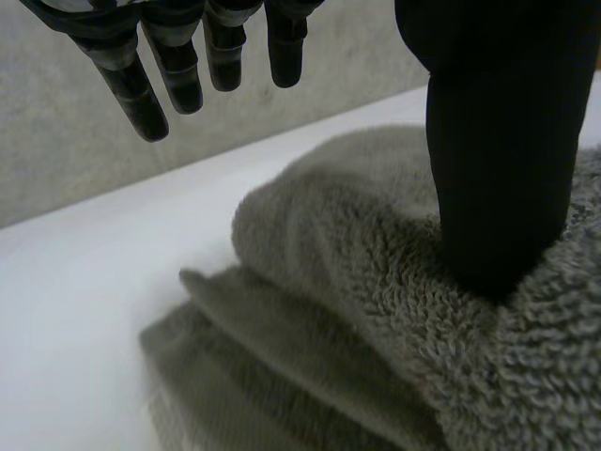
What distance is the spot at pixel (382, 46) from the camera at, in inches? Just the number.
30.0
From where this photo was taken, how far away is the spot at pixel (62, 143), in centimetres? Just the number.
53.1
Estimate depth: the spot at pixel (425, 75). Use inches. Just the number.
33.3
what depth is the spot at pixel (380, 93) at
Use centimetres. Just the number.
79.1
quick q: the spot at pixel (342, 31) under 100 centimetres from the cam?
yes
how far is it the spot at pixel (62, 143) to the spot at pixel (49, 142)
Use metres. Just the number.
0.016
